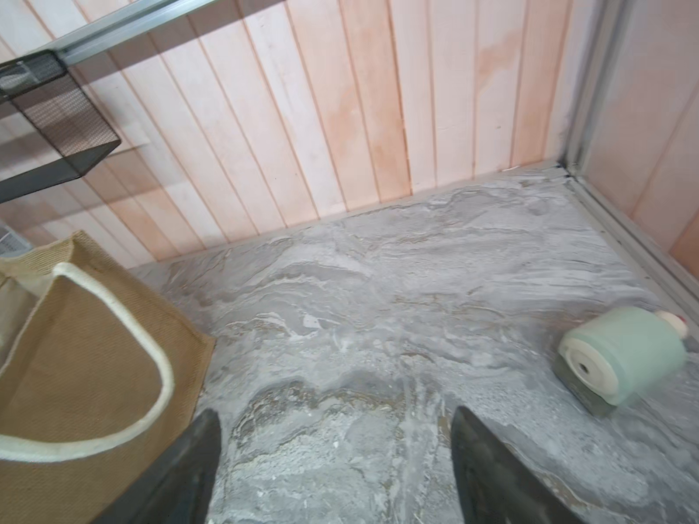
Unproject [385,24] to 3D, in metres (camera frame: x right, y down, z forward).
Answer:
(0.051, -0.320, 0.421)

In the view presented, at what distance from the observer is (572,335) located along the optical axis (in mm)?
276

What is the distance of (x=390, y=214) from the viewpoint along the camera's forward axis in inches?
22.72

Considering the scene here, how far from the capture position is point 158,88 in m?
0.476

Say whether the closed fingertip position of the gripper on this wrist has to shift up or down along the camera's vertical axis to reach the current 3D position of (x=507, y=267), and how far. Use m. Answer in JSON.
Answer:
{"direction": "up", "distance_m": 0.042}

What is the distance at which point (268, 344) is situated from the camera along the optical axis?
0.453m

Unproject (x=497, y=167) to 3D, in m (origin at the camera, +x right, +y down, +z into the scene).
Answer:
(0.272, -0.164, 0.555)

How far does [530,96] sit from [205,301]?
65.8cm

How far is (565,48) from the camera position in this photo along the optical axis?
435 mm

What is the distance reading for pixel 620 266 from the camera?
38.4 cm

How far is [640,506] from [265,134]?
2.042 feet

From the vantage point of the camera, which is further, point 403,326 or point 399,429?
point 403,326

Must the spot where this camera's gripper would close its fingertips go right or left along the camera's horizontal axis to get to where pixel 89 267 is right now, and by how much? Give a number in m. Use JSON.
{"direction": "left", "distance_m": 0.279}

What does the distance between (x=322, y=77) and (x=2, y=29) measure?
467mm

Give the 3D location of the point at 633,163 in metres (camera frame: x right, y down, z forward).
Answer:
(0.398, -0.130, 0.430)

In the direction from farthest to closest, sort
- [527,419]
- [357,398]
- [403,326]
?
[403,326]
[357,398]
[527,419]

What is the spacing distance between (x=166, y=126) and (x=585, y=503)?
0.725 metres

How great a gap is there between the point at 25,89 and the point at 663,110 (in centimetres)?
79.8

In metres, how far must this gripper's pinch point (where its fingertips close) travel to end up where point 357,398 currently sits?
0.289

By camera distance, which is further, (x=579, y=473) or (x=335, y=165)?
(x=335, y=165)

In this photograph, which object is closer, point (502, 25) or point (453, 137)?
point (502, 25)

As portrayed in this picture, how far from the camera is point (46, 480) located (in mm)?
240

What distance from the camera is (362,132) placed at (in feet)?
1.710

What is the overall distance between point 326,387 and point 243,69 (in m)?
0.470

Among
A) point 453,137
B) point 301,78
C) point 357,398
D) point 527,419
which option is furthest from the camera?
point 453,137

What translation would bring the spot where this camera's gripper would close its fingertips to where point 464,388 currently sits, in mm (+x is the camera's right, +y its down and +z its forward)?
(132, 84, 242)

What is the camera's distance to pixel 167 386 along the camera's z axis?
1.019 ft
